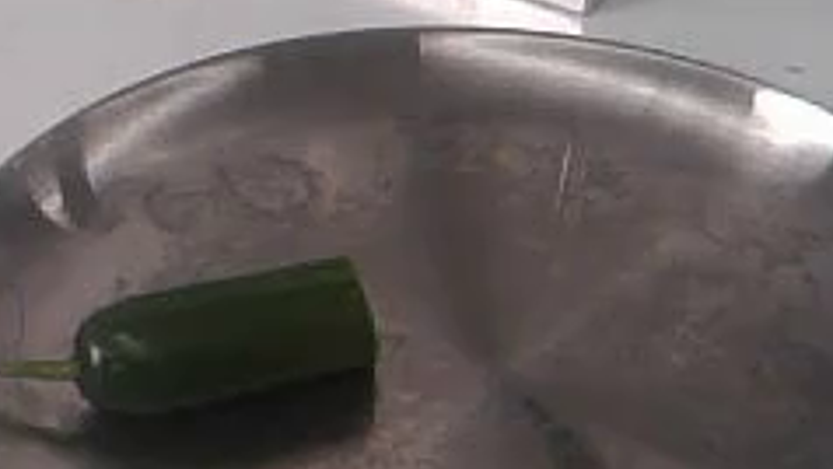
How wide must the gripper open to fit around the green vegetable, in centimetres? 2.6cm.
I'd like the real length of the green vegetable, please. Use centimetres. 7.4cm.
